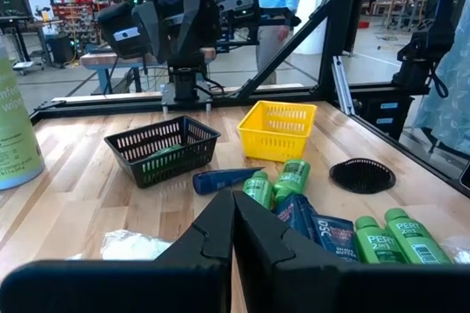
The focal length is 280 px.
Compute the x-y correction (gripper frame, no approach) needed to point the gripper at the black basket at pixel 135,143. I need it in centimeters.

left: 13.4 cm; down: 8.3 cm

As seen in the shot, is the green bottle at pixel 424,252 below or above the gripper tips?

below

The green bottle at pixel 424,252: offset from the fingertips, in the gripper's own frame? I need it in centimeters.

right: 19.0 cm; down: 11.5 cm; forward: 11.8 cm

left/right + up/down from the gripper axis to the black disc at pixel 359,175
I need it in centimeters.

right: 21.3 cm; down: 10.8 cm

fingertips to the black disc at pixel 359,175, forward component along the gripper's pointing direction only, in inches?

approx. 11.2 in

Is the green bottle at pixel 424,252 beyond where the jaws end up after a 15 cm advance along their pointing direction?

nope

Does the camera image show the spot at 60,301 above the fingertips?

nope

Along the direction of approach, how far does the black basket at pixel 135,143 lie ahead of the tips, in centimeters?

approx. 35.8 cm

